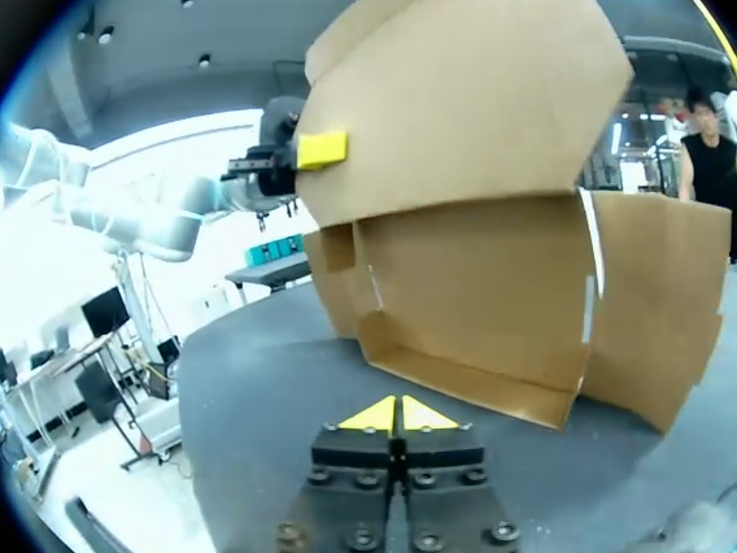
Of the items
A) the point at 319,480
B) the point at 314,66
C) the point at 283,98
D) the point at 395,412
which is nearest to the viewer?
the point at 319,480

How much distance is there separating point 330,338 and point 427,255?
204mm

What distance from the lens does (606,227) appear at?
9.6cm

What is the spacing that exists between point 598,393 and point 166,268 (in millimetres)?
3143

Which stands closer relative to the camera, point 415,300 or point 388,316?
point 415,300

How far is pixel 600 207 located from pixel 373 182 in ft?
0.432

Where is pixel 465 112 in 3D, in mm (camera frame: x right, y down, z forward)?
(43, -78, 105)

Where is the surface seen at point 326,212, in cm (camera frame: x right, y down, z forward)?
(-3.4, -5.1, 21.1)

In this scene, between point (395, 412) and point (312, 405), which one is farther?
point (312, 405)

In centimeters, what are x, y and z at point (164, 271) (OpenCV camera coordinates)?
(-214.8, -8.9, 225.4)

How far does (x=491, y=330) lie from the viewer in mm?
183

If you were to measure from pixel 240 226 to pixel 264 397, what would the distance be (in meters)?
2.873

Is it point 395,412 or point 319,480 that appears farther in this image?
point 395,412

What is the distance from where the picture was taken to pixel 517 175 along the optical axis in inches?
3.70

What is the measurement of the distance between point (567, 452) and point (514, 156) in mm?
161

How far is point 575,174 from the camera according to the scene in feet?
0.243

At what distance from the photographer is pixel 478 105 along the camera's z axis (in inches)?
3.88

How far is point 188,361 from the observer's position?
373 mm

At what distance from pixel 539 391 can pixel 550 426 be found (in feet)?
0.124

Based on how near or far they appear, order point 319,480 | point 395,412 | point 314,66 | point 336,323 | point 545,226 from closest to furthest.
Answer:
point 319,480
point 395,412
point 545,226
point 314,66
point 336,323

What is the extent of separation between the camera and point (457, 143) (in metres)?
0.112

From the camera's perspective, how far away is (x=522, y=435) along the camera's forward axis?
127 mm

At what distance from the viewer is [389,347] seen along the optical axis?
27.9 cm
